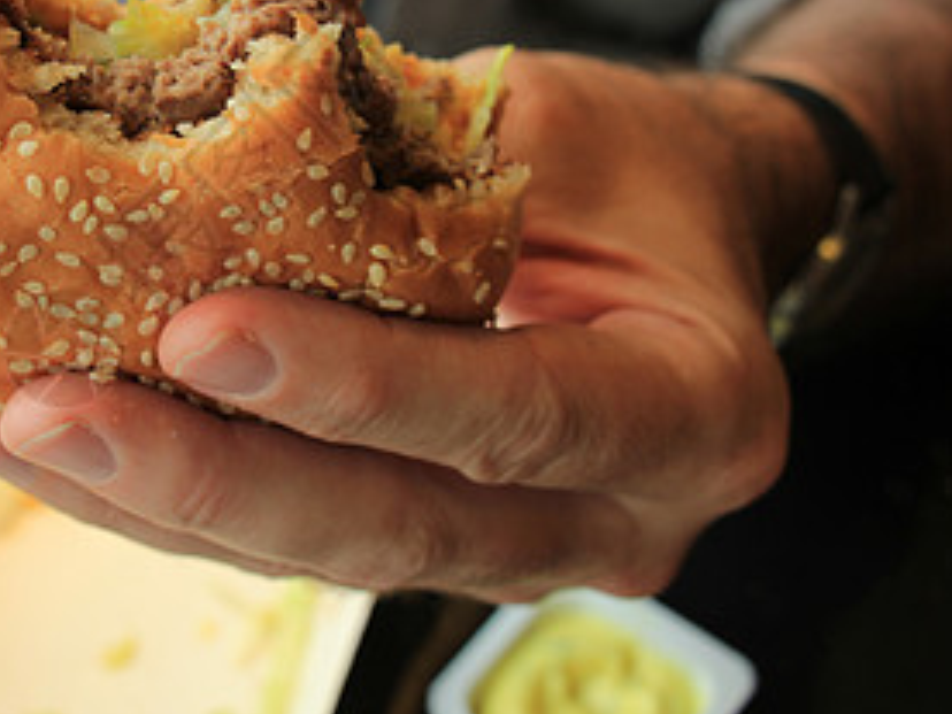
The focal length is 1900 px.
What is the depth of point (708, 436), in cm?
27.4
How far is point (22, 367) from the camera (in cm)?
26.0
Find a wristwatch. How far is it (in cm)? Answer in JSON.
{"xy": [843, 225], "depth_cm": 34.2}
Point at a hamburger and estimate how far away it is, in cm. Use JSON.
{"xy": [77, 160], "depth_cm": 24.0}
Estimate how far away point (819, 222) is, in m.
0.338
